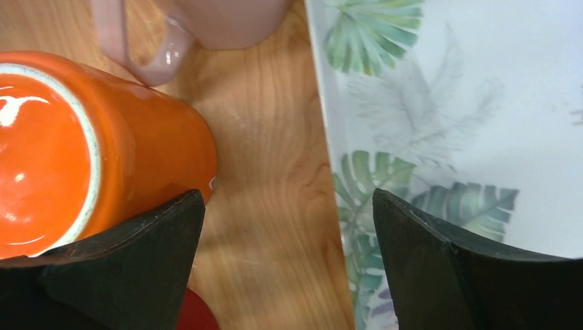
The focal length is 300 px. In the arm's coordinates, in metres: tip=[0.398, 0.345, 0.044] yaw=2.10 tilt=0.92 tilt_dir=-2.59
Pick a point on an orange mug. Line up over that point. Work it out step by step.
Orange mug: at (68, 151)
Going straight down, the gripper lands at: (280, 195)
Error right in the image ≈ -0.063 m
Error up in the image ≈ 0.021 m
Image right, in the arm's axes = (cos(yaw), sin(yaw)) = (cos(2.10), sin(2.10)) = (-0.505, 0.863)
Image up, in the arm's axes = (-sin(yaw), cos(yaw)) = (-0.863, -0.505)
Move = error right × image right + error up × image up = -0.063 × (-0.505, 0.863) + 0.021 × (-0.863, -0.505) = (0.014, -0.065) m
Goal = tip + move = (0.398, 0.345) + (0.014, -0.065) = (0.412, 0.280) m
Distance to move = √(0.014² + (-0.065)²) = 0.066 m
Lined up before the move (within 0.02 m)? 0.066 ≥ 0.02, so no
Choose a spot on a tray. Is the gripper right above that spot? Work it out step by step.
Tray: at (467, 104)
Going straight down, the gripper lands at: (280, 195)
Error right in the image ≈ 0.103 m
Error up in the image ≈ 0.050 m
Image right, in the arm's axes = (cos(yaw), sin(yaw)) = (cos(2.10), sin(2.10)) = (-0.505, 0.863)
Image up, in the arm's axes = (-sin(yaw), cos(yaw)) = (-0.863, -0.505)
Move = error right × image right + error up × image up = 0.103 × (-0.505, 0.863) + 0.050 × (-0.863, -0.505) = (-0.095, 0.064) m
Goal = tip + move = (0.398, 0.345) + (-0.095, 0.064) = (0.303, 0.409) m
Distance to move = √((-0.095)² + 0.064²) = 0.115 m
Lined up (within 0.02 m)? 0.115 ≥ 0.02, so no
